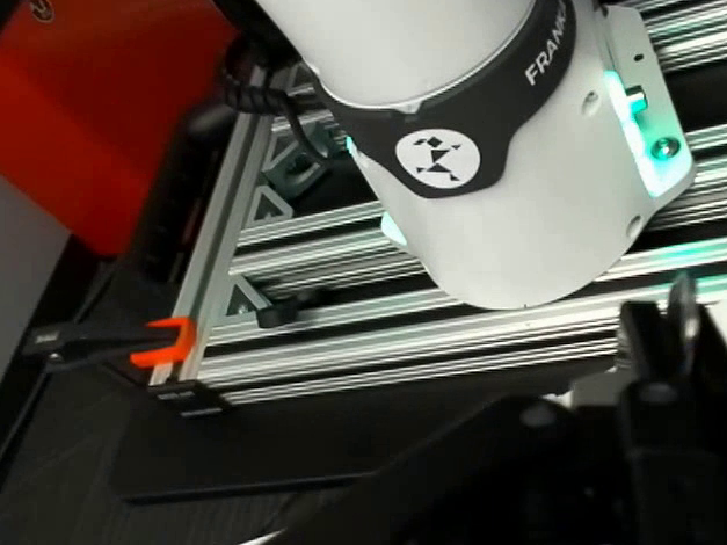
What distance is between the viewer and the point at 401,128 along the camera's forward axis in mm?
358

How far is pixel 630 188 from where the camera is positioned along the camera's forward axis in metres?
0.411

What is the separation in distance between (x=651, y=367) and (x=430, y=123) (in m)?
0.232

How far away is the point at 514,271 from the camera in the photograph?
16.55 inches

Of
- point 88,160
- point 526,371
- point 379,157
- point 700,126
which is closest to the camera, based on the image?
point 379,157

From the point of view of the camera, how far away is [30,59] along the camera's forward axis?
170.0cm

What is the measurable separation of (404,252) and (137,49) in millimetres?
1590

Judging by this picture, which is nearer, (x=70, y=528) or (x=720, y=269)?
(x=720, y=269)

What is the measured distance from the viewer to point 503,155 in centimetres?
36.6

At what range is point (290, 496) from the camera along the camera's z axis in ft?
1.675

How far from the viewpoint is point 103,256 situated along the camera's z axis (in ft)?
7.126

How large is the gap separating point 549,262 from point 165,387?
0.849ft

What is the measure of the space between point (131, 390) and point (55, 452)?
1415 mm

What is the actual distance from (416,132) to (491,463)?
0.865 feet

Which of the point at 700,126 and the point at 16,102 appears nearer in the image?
the point at 700,126

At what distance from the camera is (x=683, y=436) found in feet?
0.364

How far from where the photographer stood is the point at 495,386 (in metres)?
0.464

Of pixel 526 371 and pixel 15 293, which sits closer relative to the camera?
pixel 526 371

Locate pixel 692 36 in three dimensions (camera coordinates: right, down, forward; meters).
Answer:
(0.205, -0.148, 0.507)

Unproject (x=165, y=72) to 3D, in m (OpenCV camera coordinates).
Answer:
(-0.434, -0.449, 2.005)

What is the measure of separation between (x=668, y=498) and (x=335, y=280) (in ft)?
1.546

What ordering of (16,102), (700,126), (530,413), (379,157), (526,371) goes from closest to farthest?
(530,413) < (379,157) < (526,371) < (700,126) < (16,102)

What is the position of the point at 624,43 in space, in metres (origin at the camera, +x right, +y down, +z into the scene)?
(0.157, -0.139, 0.496)
